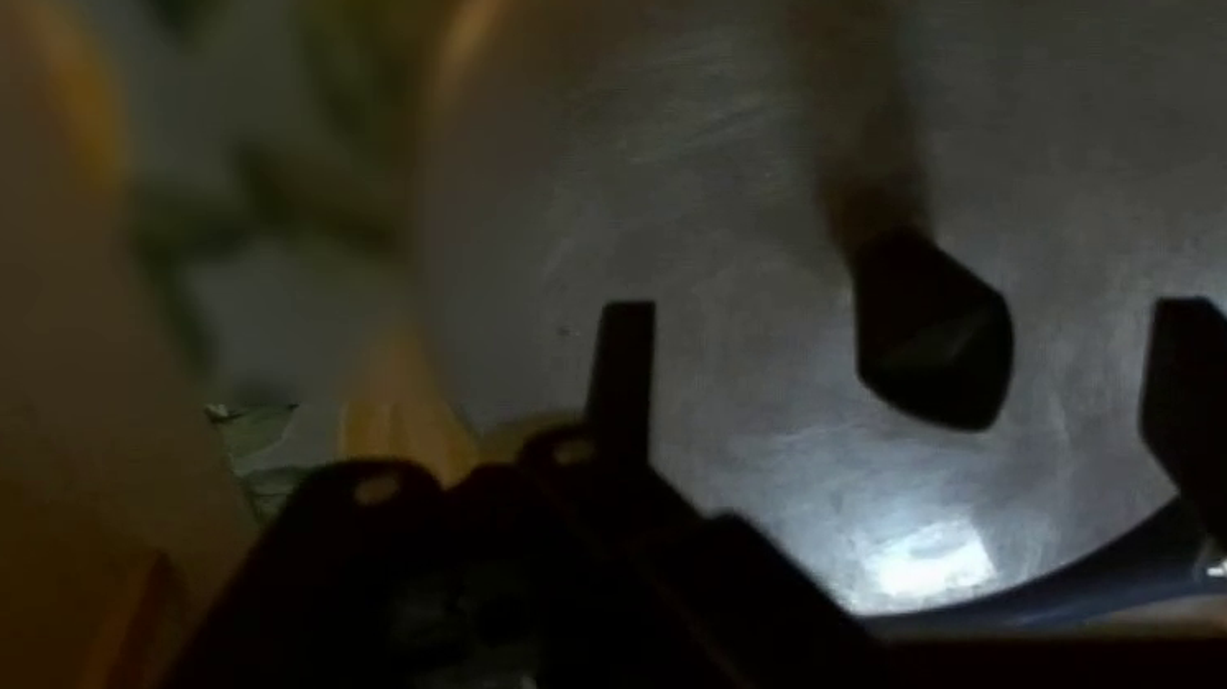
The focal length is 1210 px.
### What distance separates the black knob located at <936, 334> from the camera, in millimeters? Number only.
163

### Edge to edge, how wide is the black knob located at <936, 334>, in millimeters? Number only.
22

